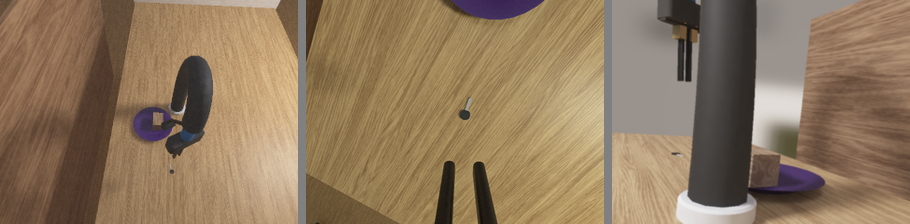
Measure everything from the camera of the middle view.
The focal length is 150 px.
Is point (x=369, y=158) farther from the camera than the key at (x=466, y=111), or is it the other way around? Point (x=369, y=158) is deeper.
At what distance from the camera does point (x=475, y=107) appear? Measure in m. Its depth is about 0.281 m.
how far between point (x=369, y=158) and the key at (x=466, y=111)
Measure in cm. Approximately 24.8 cm.
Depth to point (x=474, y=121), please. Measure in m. The depth is 0.289 m.
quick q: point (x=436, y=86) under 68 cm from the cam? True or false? true
